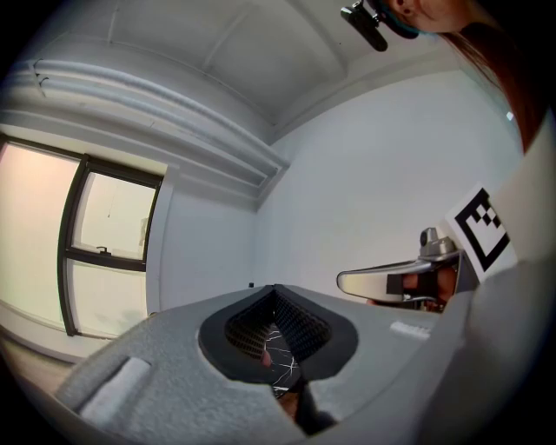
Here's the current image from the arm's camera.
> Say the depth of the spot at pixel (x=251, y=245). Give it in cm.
145.0 centimeters
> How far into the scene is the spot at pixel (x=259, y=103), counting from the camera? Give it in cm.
164.7 centimeters
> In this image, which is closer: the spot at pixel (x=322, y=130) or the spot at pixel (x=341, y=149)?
the spot at pixel (x=341, y=149)
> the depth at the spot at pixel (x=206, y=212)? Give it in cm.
114.1 centimeters
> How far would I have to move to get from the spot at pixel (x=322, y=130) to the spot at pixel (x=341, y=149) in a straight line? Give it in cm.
34.9 centimeters
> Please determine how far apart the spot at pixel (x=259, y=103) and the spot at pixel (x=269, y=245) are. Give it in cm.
213.0 centimeters
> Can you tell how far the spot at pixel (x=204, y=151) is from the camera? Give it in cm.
107.7 centimeters
